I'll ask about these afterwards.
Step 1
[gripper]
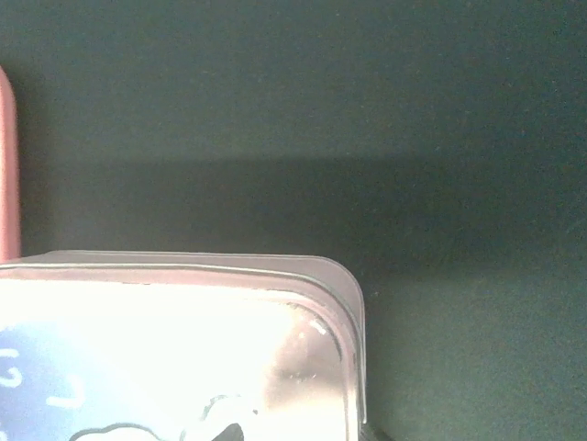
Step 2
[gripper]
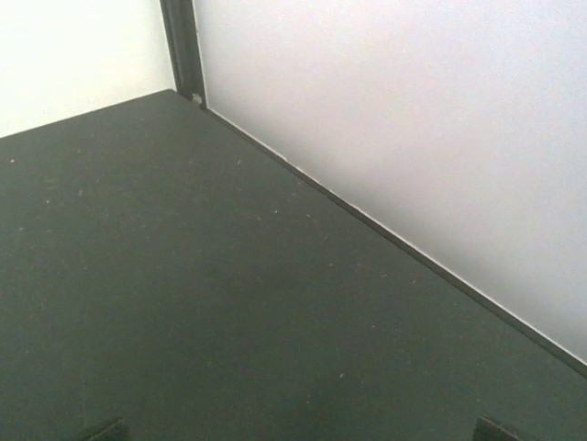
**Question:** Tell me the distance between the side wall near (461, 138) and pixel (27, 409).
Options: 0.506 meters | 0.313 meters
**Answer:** 0.313 meters

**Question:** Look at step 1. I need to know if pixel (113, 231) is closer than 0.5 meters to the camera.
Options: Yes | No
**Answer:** Yes

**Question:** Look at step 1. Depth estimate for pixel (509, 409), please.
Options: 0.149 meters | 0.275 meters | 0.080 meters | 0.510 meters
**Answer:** 0.149 meters

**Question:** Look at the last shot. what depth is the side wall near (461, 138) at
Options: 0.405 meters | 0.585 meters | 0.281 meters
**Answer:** 0.281 meters

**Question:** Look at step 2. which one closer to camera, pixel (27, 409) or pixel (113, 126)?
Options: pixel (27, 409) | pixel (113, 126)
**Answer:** pixel (27, 409)

